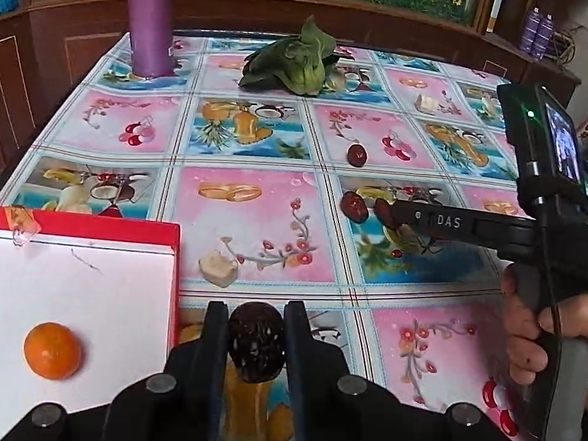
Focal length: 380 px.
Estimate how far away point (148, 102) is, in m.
0.438
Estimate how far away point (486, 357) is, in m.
0.219
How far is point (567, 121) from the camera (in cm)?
17.6
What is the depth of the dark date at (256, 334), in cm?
12.0
